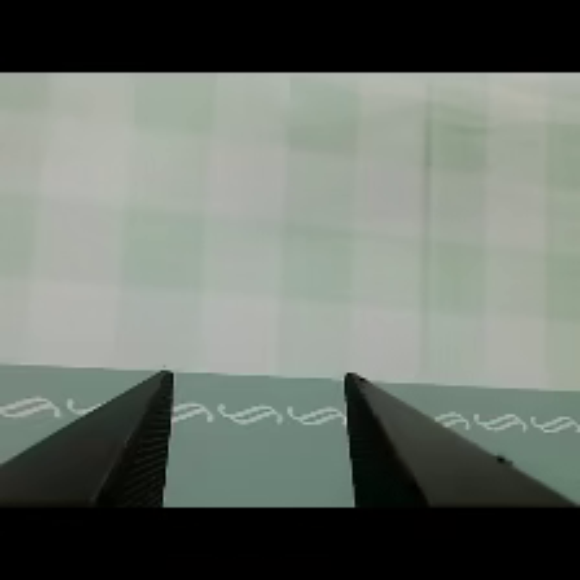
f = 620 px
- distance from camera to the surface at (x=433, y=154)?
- 342 mm
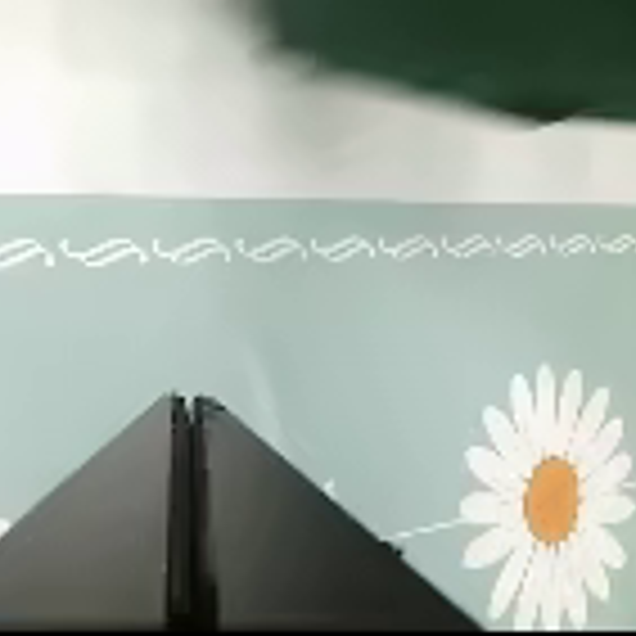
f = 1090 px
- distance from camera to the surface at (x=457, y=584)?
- 456 mm
